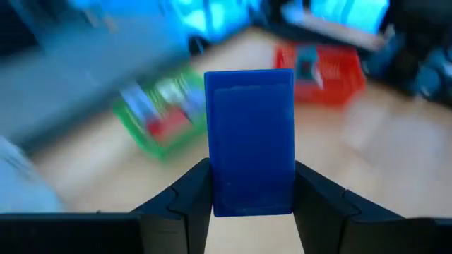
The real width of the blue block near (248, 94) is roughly three centimetres.
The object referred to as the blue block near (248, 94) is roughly six centimetres long.
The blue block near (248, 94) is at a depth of nine centimetres.
